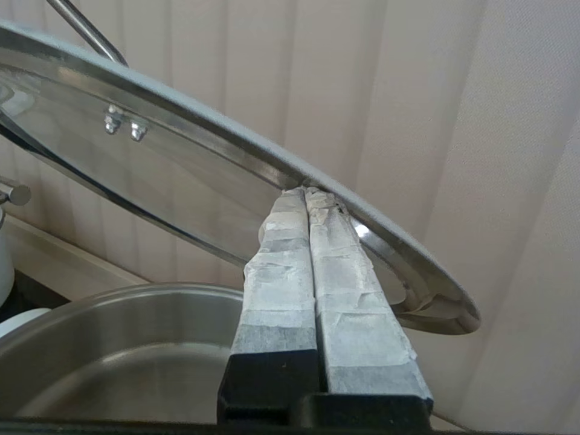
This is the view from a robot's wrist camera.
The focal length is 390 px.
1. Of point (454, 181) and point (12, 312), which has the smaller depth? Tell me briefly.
Of point (12, 312) and point (454, 181), the one nearer the lens is point (454, 181).
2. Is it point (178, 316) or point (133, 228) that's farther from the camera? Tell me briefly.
Between point (178, 316) and point (133, 228), the object deeper in the scene is point (133, 228).
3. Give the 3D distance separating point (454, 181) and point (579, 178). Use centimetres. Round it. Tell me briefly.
The Euclidean distance from point (454, 181) to point (579, 178) measures 8 centimeters.
